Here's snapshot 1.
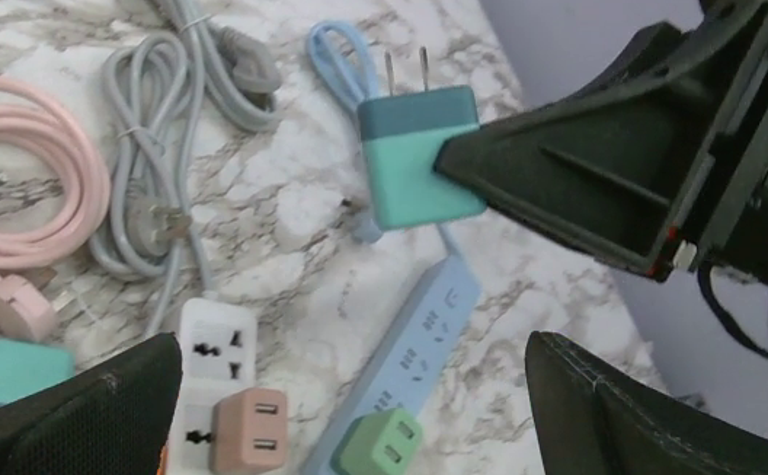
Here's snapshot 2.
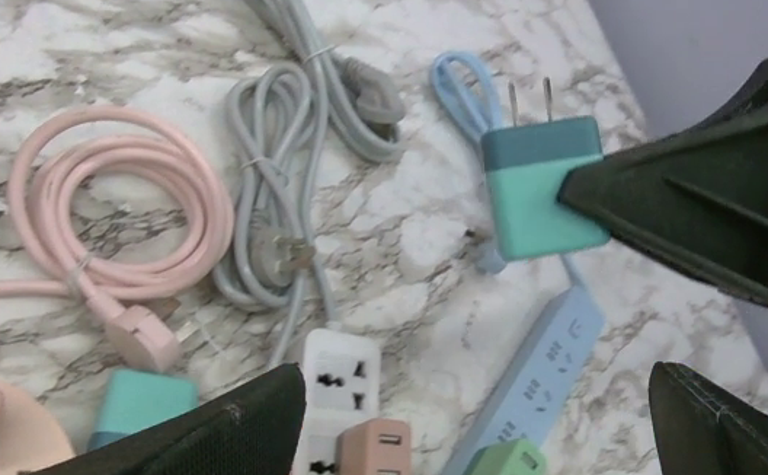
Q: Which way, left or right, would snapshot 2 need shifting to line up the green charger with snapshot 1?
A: Left.
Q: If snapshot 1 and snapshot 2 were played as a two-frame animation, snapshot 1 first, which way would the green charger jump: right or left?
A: Right.
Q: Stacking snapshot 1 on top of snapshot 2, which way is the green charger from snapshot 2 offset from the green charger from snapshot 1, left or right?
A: Right.
